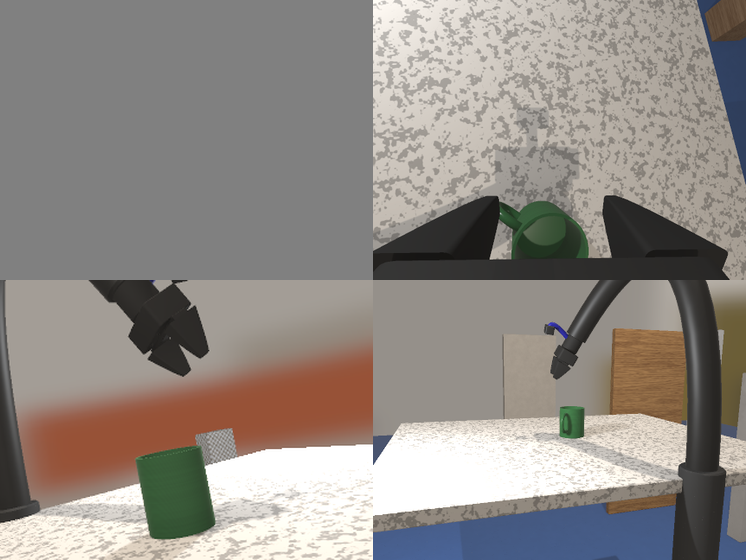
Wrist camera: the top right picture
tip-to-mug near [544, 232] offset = left 0.01m / down 0.14m / forward 0.13m
